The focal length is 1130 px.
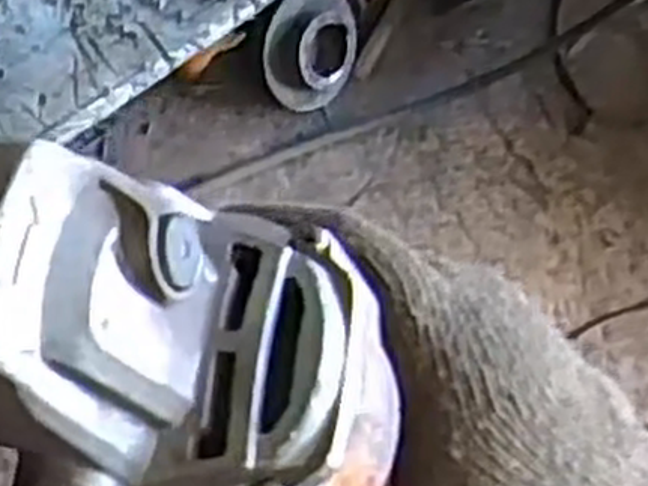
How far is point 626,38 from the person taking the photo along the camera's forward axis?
1416 mm

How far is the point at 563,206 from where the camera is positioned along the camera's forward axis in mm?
1396

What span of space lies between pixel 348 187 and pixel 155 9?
0.96m

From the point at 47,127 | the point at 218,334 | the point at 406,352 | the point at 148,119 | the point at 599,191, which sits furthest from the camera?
the point at 599,191

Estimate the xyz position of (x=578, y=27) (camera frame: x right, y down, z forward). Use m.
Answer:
(0.284, -0.246, 1.365)

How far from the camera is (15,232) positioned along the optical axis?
0.617ft

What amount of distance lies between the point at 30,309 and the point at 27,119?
6.59 inches

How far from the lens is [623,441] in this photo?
26.6cm

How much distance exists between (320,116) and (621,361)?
461 mm

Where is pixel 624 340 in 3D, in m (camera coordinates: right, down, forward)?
(0.348, 0.116, 1.412)

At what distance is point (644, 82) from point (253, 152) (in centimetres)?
47.6

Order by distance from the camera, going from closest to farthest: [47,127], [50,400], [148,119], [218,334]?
[50,400], [218,334], [47,127], [148,119]

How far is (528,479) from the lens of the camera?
24.9 cm

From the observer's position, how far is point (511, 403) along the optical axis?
252 millimetres

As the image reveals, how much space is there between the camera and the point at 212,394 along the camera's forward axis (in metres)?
0.21

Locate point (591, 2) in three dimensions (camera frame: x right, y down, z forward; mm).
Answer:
(304, -279, 1389)

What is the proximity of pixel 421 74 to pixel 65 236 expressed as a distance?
46.38 inches

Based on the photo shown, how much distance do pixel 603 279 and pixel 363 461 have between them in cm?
120.9

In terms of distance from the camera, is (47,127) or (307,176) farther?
(307,176)

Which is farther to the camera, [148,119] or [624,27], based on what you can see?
[624,27]

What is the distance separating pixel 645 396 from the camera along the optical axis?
1.44 metres

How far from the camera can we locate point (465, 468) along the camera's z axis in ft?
0.81

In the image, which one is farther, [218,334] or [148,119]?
[148,119]
